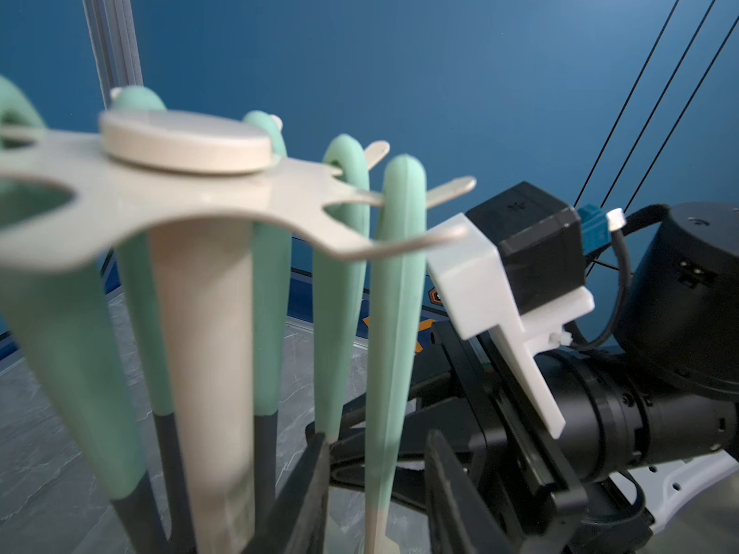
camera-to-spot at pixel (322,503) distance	8.8 centimetres
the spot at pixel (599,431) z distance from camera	14.0 centimetres
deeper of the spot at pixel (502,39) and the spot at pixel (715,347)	The spot at pixel (502,39)
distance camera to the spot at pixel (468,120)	45.6 centimetres
